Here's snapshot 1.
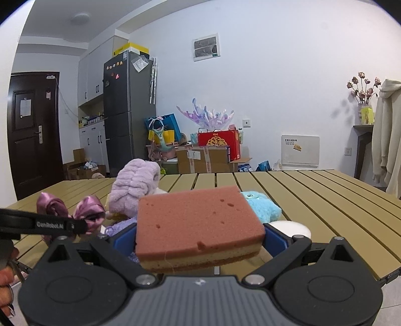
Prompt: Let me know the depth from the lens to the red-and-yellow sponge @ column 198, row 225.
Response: 0.4 feet

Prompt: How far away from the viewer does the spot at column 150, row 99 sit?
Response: 7.4 feet

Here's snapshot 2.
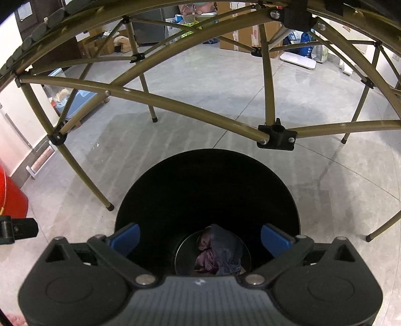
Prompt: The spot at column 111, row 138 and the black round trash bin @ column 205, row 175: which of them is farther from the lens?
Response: the spot at column 111, row 138

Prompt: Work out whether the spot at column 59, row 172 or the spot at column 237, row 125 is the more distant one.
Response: the spot at column 59, row 172

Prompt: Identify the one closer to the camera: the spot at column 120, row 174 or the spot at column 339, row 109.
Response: the spot at column 120, row 174

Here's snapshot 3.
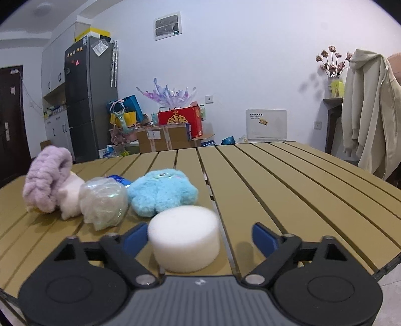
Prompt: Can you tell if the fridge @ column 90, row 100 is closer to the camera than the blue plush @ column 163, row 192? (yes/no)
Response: no

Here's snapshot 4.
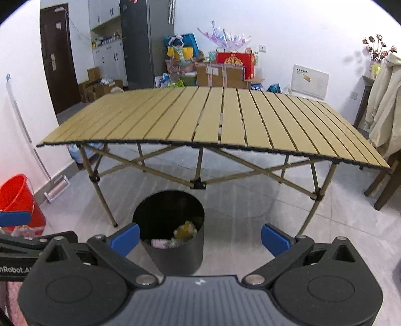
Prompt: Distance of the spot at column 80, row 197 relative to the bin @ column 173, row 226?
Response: 2.2 feet

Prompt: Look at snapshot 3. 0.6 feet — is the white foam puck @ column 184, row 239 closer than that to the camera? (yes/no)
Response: yes

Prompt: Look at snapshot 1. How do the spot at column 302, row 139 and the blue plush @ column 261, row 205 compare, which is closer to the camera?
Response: the blue plush @ column 261, row 205

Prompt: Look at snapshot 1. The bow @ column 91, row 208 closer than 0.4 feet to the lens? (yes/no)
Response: no

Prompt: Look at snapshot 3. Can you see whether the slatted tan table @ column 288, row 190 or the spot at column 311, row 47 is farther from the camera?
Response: the spot at column 311, row 47

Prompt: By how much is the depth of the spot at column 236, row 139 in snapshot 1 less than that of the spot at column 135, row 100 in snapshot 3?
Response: 0.9 feet

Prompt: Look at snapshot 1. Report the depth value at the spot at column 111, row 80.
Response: 6.4 feet

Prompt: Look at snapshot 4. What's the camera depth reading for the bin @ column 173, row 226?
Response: 2.3 feet

